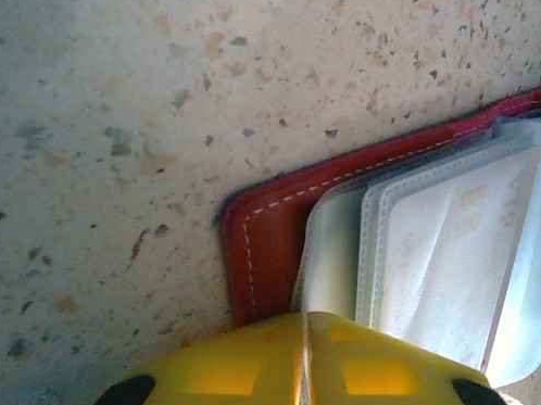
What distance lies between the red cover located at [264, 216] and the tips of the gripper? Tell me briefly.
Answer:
Distance from the fingertips to the red cover: 3.3 centimetres.
